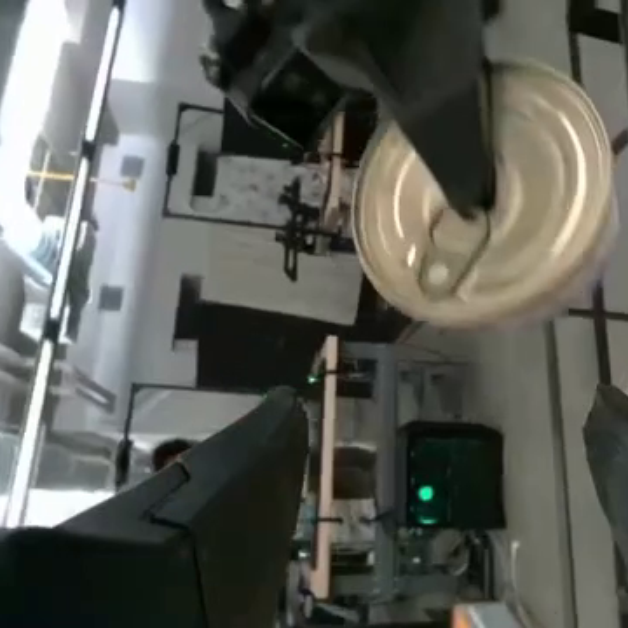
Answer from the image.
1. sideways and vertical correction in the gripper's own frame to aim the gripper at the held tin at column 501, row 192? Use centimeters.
Right 2.4 cm; up 3.2 cm
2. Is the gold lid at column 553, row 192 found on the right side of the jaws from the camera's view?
Yep
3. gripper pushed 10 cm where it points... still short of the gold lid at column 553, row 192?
Nope
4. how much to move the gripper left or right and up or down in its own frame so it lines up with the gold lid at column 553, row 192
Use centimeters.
Right 3.9 cm; up 3.3 cm
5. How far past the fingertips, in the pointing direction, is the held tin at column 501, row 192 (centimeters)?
8.5 cm
